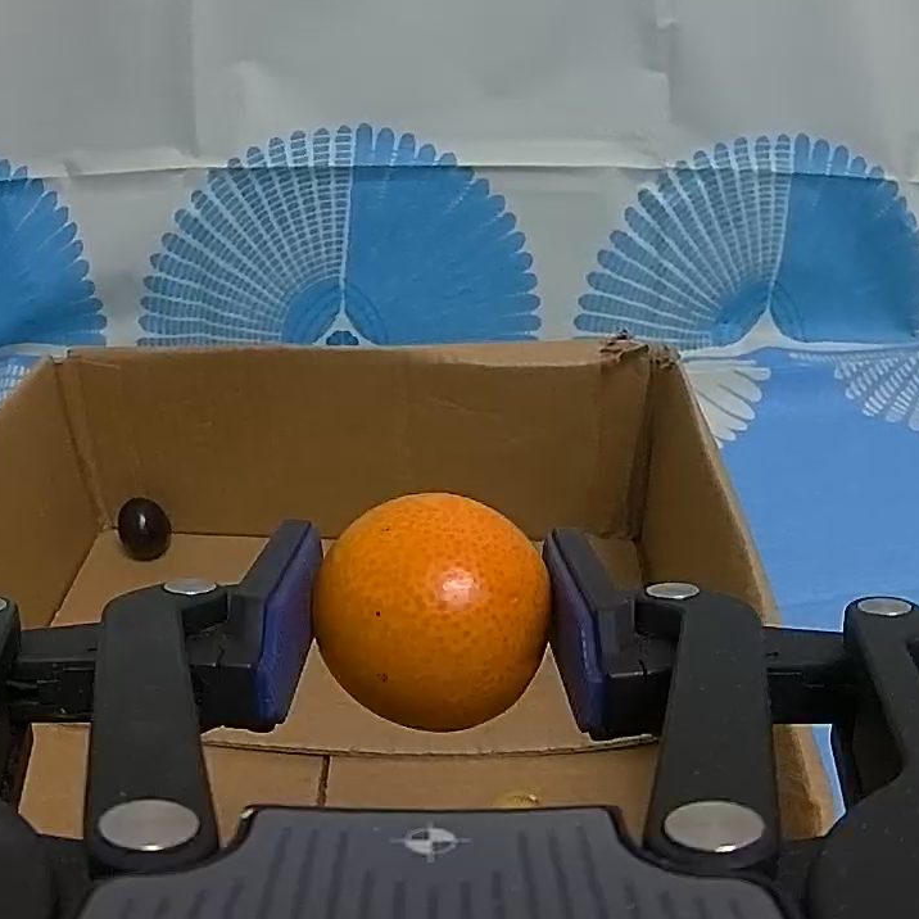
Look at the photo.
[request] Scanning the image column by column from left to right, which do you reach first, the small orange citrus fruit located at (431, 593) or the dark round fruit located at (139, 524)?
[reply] the dark round fruit
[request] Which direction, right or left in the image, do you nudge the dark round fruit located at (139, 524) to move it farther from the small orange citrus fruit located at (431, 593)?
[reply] left
